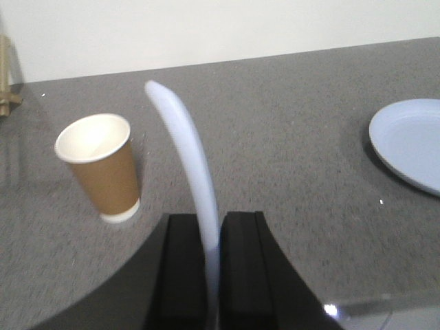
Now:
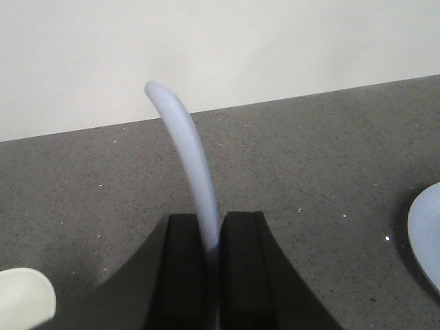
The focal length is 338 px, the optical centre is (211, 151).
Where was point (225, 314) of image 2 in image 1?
on the gripper
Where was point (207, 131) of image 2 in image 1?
[224, 74]
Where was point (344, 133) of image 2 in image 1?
[334, 76]
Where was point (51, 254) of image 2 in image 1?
hidden
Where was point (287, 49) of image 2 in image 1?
[292, 10]
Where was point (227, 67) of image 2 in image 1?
[243, 23]
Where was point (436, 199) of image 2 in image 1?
[395, 113]
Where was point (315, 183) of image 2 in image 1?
[306, 107]
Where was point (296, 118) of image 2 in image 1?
[297, 67]
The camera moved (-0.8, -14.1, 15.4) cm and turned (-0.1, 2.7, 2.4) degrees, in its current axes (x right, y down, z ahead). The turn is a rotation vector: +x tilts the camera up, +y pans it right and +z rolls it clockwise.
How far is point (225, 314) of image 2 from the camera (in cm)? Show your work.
In image 1: it moves with the camera, so can't triangulate
Depth: about 7.2 cm
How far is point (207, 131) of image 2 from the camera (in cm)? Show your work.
In image 1: (224, 74)
Lens distortion: small
With the camera's turn undone = (224, 74) rotated by (0.1, -2.7, -2.4) degrees = (205, 73)
Shift in y = 73 - 131 = -58 px
Pixels from centre = 73 - 151 = -78 px
Depth = (focal length * move down - pixels from centre * move ahead) / shift = (338 * (-14.1) - (-78) * 15.4) / (-58) = (-4765.8 - (-1201.2)) / (-58) = -3564.6 / (-58) = 61.5 cm
